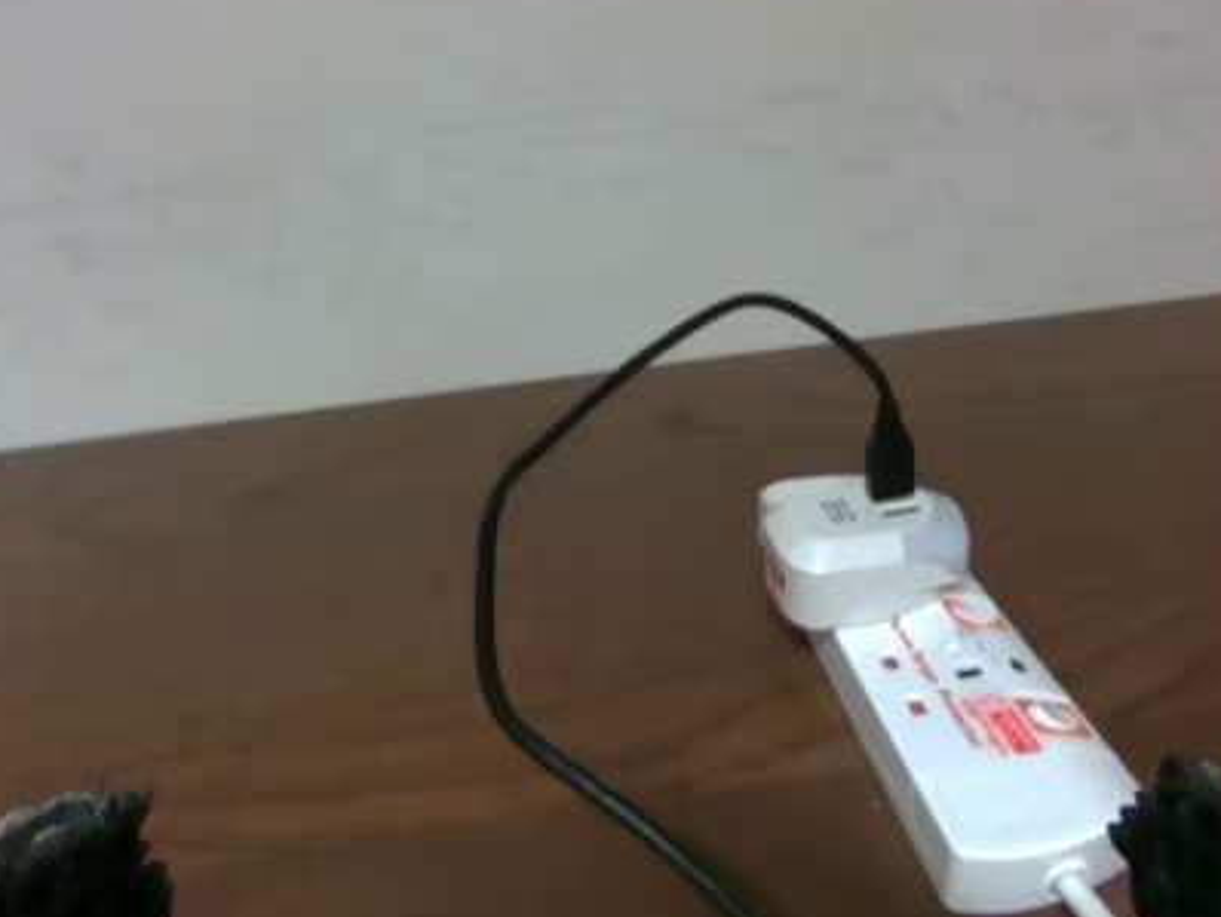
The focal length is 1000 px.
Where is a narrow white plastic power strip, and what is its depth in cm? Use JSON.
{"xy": [1004, 774], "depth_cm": 28.6}
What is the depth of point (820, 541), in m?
0.346
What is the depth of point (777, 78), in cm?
55.1
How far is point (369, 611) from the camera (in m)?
0.426
